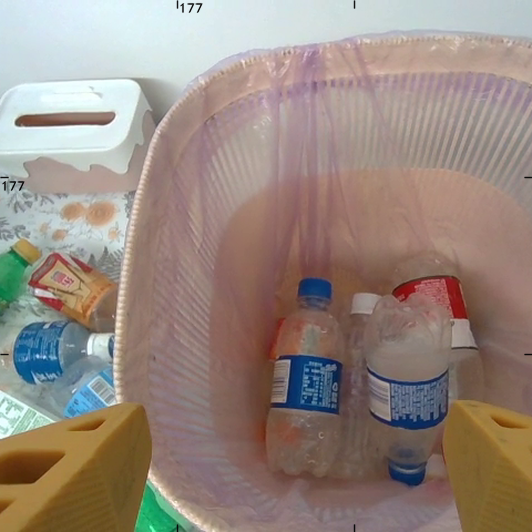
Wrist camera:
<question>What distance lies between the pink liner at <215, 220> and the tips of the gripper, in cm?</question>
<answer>I'd put it at 20.2 centimetres.</answer>
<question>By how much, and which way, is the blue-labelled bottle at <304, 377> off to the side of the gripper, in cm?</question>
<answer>0.7 centimetres right.</answer>
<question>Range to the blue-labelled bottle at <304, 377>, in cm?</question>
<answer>Roughly 34.2 centimetres.</answer>
